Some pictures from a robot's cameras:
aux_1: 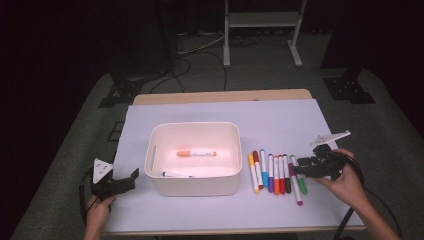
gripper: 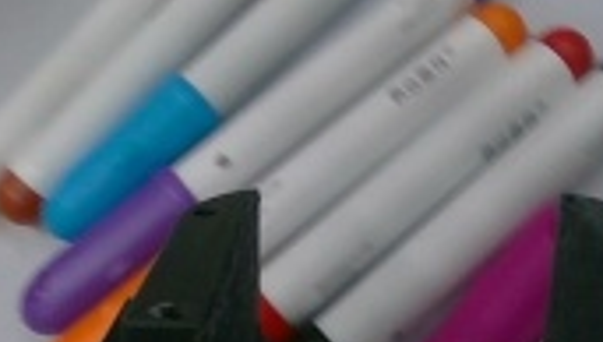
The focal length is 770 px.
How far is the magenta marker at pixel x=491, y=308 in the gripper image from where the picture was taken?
15.0 centimeters
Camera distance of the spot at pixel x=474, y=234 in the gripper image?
15.8 centimeters
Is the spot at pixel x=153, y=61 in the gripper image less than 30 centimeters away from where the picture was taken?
Yes
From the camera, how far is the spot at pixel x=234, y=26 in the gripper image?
19.3 centimeters
